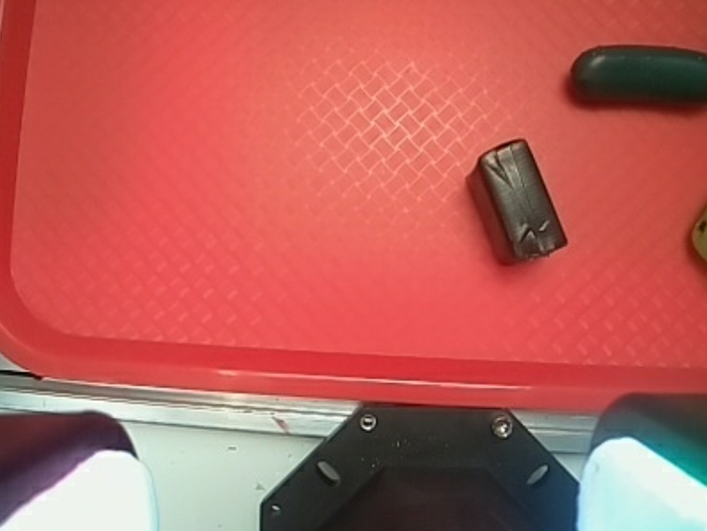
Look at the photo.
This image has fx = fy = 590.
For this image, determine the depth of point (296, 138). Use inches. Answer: 10.8
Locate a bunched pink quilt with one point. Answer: not found
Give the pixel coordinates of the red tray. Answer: (251, 354)
